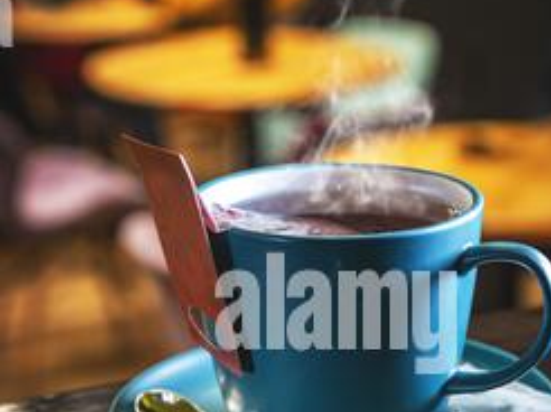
### The tea bag tag: how long? [cm] Round it.
around 8 cm

### How far away does the blue tea cup sit from the point where this was shot? [cm] Round it.
around 58 cm

